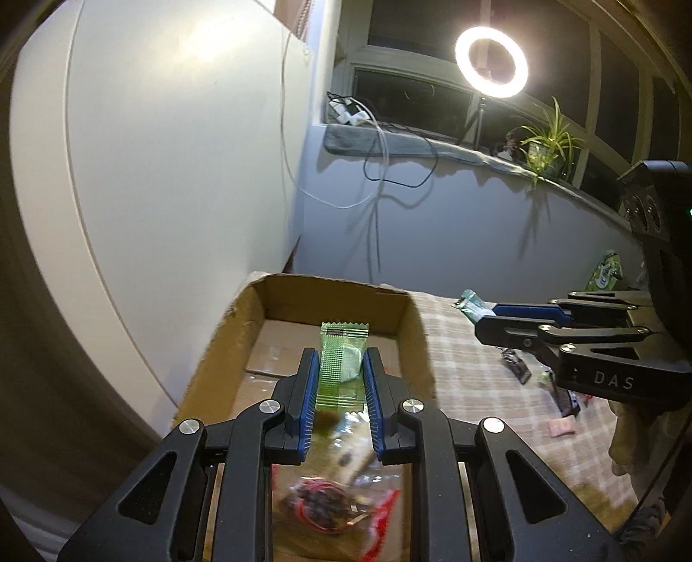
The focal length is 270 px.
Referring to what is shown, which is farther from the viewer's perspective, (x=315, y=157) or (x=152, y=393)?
(x=315, y=157)

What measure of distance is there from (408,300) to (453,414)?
0.127 metres

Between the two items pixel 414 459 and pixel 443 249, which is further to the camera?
pixel 443 249

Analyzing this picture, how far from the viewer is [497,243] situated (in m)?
0.714

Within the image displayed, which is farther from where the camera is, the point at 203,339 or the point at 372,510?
the point at 203,339

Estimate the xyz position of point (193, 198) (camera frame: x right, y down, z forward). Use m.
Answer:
(-0.136, -0.082, 0.209)

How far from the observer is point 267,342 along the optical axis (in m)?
0.268

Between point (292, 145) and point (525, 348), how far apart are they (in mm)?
541

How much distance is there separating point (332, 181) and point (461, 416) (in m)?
0.626

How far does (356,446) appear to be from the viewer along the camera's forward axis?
0.160 meters

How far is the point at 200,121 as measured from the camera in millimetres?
182

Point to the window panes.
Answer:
(407, 97)

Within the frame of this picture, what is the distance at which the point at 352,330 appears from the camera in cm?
13.0

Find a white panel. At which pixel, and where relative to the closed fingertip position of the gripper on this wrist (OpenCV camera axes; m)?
(173,151), offset (-0.133, -0.142, 0.030)

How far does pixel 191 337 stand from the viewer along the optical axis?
240 millimetres

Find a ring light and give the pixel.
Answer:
[492, 62]

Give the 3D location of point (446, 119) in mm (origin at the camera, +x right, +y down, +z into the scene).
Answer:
(562, -901, 1139)

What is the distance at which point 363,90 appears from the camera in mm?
1102

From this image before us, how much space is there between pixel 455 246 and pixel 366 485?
718 mm

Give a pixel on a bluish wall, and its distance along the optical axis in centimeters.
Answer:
(454,234), 71.7 centimeters

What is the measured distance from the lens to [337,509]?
4.08 inches

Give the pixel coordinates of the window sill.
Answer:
[440,147]

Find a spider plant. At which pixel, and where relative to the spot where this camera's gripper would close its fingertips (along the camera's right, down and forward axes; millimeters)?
(546, 147), offset (609, -448, 399)
